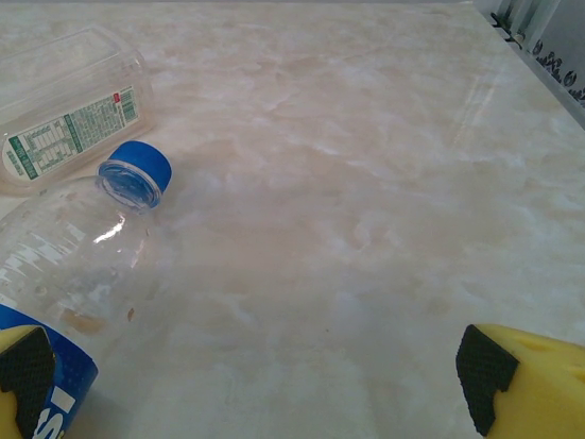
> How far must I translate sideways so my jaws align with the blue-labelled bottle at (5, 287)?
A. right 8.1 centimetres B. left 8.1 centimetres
B
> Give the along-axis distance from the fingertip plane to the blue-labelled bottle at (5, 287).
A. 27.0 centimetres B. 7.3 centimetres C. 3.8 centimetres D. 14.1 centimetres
C
